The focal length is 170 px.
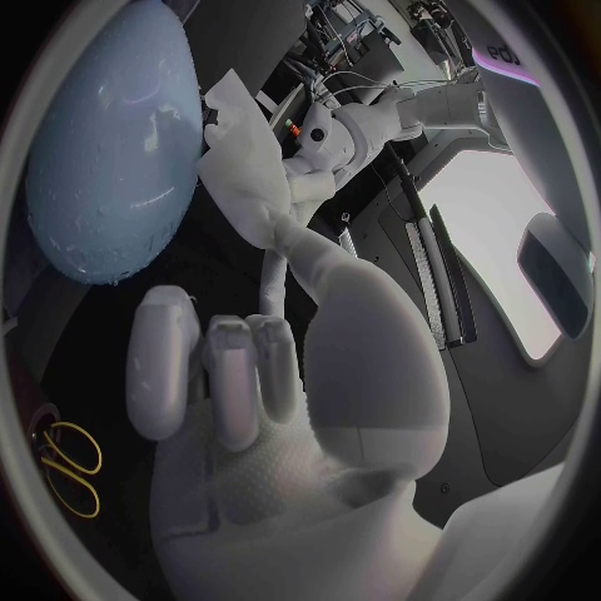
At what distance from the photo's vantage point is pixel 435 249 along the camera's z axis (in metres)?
0.419

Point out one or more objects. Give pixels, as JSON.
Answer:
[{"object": "balloon", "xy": [110, 155]}]

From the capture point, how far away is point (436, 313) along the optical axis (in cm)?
40.0

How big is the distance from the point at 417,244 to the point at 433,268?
87 mm

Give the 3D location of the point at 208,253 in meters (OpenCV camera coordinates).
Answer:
(-0.441, -0.189, 0.768)

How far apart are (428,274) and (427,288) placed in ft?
0.124

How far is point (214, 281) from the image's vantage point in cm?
73.8

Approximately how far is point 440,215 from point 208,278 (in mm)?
925

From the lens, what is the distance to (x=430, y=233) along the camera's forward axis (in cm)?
43.4

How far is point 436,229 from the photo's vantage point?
40.9cm

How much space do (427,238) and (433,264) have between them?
2.99 inches

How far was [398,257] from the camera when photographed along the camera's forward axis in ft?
5.858

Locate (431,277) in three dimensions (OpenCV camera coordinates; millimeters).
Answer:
(425, -58, 426)

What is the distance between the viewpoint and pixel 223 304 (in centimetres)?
72.5

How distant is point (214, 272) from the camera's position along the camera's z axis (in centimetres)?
75.6
